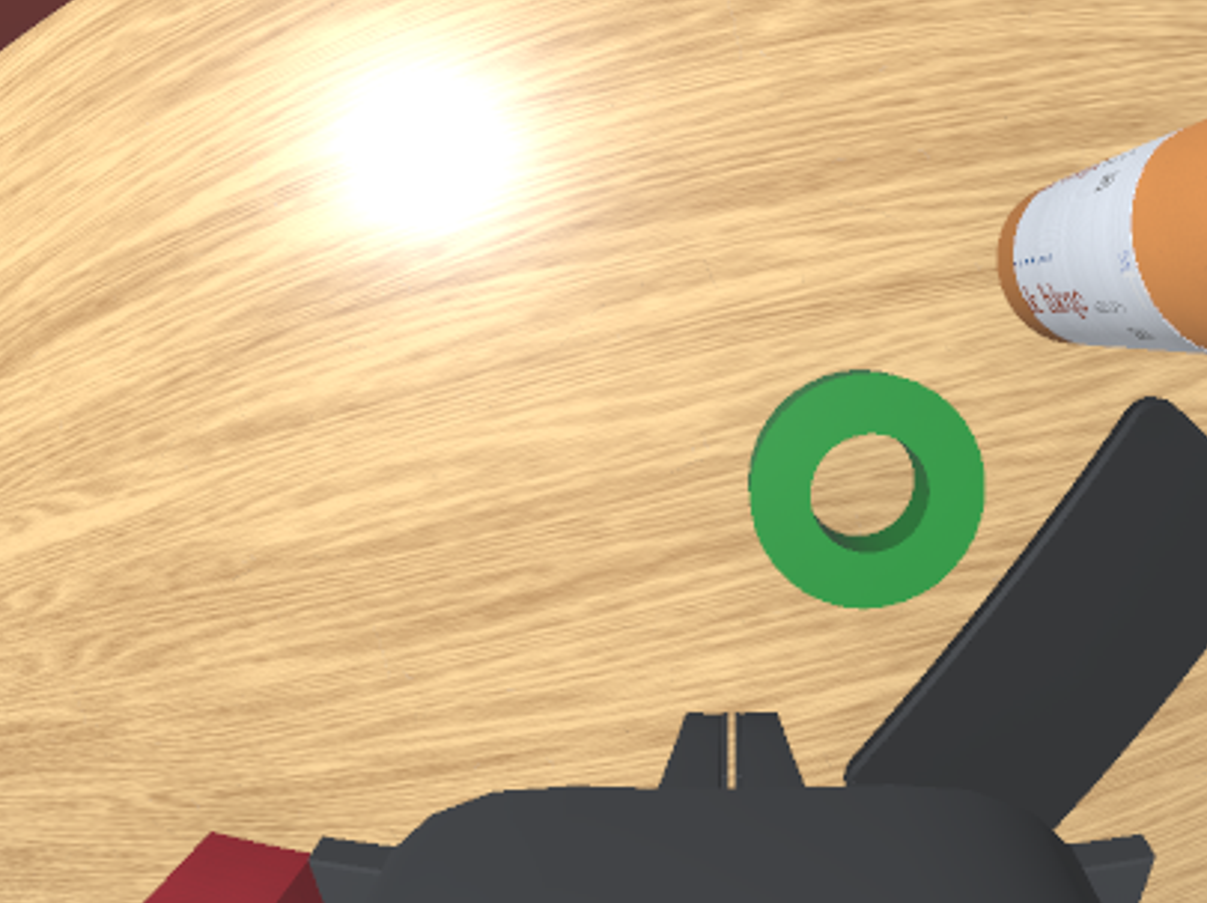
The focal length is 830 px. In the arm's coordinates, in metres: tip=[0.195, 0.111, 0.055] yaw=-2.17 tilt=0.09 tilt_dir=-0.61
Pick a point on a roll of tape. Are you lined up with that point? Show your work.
Roll of tape: at (919, 526)
Spot straight below the gripper: (730, 574)
Error right in the picture ~ 0.052 m
Error up in the picture ~ 0.018 m
Picture right, in the arm's axes = (cos(yaw), sin(yaw)) = (cos(-2.17), sin(-2.17)) = (-0.564, -0.826)
Picture up, in the arm's axes = (-sin(yaw), cos(yaw)) = (0.826, -0.564)
Move = error right * picture right + error up * picture up = 0.052 * (-0.564, -0.826) + 0.018 * (0.826, -0.564) = (-0.014, -0.053) m
Goal = tip + move = (0.195, 0.111) + (-0.014, -0.053) = (0.181, 0.058) m
Length of the move = sqrt((-0.014)**2 + (-0.053)**2) = 0.055 m
Lined up (within 0.02 m)? 0.055 >= 0.02, so no
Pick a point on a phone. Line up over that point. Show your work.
Phone: at (1086, 624)
Spot straight below the gripper: (730, 574)
Error right in the picture ~ 0.109 m
Error up in the picture ~ -0.016 m
Picture right, in the arm's axes = (cos(yaw), sin(yaw)) = (cos(-2.17), sin(-2.17)) = (-0.564, -0.826)
Picture up, in the arm's axes = (-sin(yaw), cos(yaw)) = (0.826, -0.564)
Move = error right * picture right + error up * picture up = 0.109 * (-0.564, -0.826) + (-0.016) * (0.826, -0.564) = (-0.075, -0.081) m
Goal = tip + move = (0.195, 0.111) + (-0.075, -0.081) = (0.120, 0.030) m
Length of the move = sqrt((-0.075)**2 + (-0.081)**2) = 0.110 m
Lined up before moving (within 0.02 m)? 0.110 >= 0.02, so no
